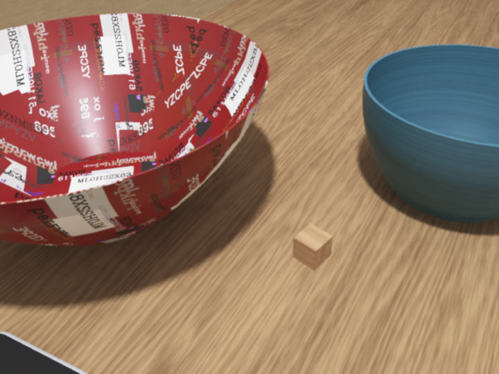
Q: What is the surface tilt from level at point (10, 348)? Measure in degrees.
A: 0
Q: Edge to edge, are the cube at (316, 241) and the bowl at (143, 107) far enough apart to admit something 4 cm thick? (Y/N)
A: Y
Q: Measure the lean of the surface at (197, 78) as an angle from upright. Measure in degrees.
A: 35
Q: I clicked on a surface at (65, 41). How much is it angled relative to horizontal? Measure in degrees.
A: 61
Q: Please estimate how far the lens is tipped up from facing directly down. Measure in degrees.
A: 52
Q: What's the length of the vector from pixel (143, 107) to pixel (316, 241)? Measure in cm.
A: 20
